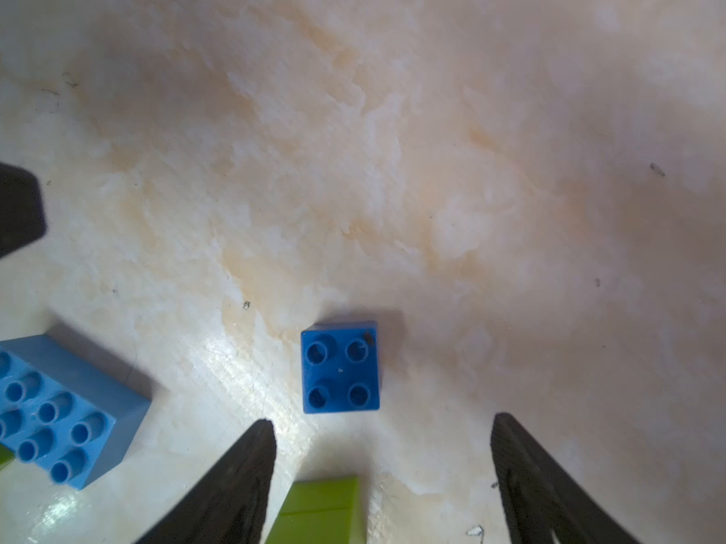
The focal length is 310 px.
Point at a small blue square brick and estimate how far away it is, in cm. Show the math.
Position in the image: (340, 368)
Edge pixels: (301, 368), (378, 365)
Apparent span = √((378 - 301)² + (368 - 365)²) = 77 px
Real span ≈ 3.1 cm
Distance = focal length · real span / apparent span = 310 · 3.1 / 77 = 12.5 cm
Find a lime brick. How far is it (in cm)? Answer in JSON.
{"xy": [321, 507], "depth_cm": 12.3}
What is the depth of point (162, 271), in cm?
14.9
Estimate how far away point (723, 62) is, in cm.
14.9
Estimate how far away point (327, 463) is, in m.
0.142
